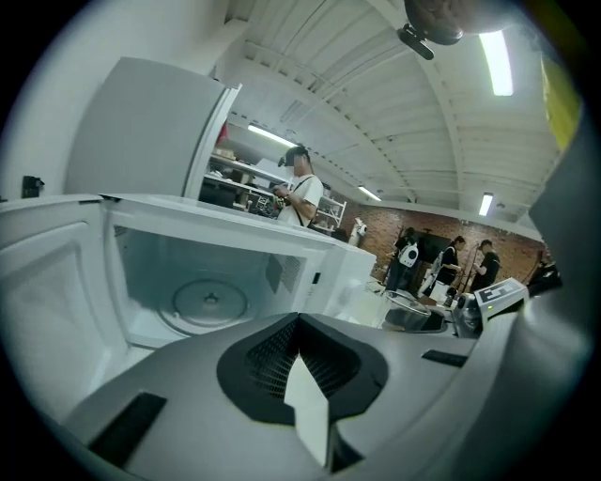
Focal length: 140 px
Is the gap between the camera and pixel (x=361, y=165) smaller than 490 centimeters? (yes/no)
yes

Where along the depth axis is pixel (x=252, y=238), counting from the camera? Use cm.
roughly 18.0 centimeters

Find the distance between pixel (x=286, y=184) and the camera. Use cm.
roughly 324.6 centimeters

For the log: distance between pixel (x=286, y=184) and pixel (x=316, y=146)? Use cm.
roughly 122.3 centimeters

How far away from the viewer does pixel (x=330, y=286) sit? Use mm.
roughly 233 millimeters

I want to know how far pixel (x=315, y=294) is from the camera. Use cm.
roughly 25.2 centimeters

